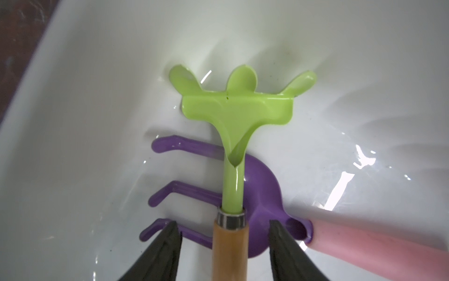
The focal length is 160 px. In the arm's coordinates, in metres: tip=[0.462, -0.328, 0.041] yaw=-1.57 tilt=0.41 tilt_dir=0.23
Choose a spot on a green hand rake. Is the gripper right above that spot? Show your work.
Green hand rake: at (233, 112)
Where the gripper would land: (223, 228)
Error right in the image ≈ 0.006 m
Error up in the image ≈ 0.065 m
Image right, in the arm's axes = (cos(yaw), sin(yaw)) = (cos(-1.57), sin(-1.57)) = (0.001, -1.000)
Image up, in the arm's axes = (-sin(yaw), cos(yaw)) = (1.000, 0.001)
Move = error right * image right + error up * image up = 0.006 * (0.001, -1.000) + 0.065 * (1.000, 0.001) = (0.065, -0.006) m
Target = tip + move = (0.462, -0.328) + (0.065, -0.006) = (0.527, -0.334) m
Length of the move = sqrt(0.065^2 + (-0.006)^2) = 0.065 m
Lined up (within 0.02 m)? 0.065 >= 0.02, so no
